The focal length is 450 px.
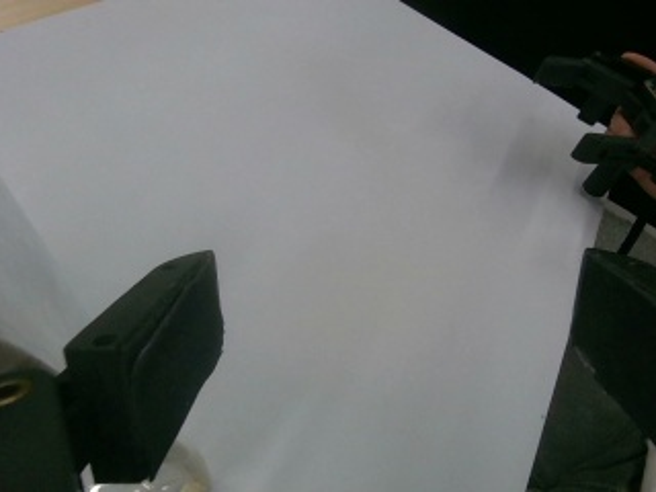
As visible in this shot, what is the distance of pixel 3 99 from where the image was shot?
12.61 inches

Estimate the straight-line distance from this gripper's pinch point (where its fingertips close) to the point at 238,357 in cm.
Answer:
17.7

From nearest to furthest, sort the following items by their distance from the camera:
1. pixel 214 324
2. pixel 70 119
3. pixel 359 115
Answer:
pixel 214 324 < pixel 70 119 < pixel 359 115

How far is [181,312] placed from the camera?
0.259ft

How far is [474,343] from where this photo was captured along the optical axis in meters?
0.313

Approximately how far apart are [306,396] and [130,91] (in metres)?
0.271

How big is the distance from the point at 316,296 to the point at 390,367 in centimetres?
6.7

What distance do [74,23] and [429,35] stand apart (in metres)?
0.375

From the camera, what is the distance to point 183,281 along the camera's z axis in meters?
0.084

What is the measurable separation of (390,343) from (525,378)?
104 millimetres

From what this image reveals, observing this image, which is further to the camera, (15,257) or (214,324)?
(15,257)

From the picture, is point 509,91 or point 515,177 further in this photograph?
point 509,91

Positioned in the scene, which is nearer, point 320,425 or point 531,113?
point 320,425

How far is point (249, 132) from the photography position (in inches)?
14.45

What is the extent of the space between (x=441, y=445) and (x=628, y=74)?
1.133 ft

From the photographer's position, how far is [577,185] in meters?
0.450

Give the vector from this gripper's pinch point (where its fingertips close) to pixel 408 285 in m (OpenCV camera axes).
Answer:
(0.044, 0.022, 0.212)

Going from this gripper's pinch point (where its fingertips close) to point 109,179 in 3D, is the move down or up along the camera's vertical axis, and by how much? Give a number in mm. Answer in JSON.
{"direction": "up", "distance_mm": 53}

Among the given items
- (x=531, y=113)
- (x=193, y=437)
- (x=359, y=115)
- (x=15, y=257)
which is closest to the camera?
(x=193, y=437)

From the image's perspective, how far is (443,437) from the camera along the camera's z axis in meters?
0.270

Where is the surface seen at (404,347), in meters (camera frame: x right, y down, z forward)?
(0.052, 0.068, 0.297)

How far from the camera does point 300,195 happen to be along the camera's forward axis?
1.132 feet

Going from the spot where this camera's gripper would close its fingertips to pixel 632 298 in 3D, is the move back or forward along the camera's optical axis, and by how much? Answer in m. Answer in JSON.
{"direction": "back", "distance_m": 0.038}

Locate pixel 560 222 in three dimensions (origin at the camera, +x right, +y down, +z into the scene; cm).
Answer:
(22.2, -2.2, 41.1)

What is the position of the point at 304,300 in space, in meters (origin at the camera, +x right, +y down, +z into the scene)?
(-0.015, 0.036, 0.297)

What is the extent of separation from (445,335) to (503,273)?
8.6cm

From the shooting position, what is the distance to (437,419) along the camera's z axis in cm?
27.5
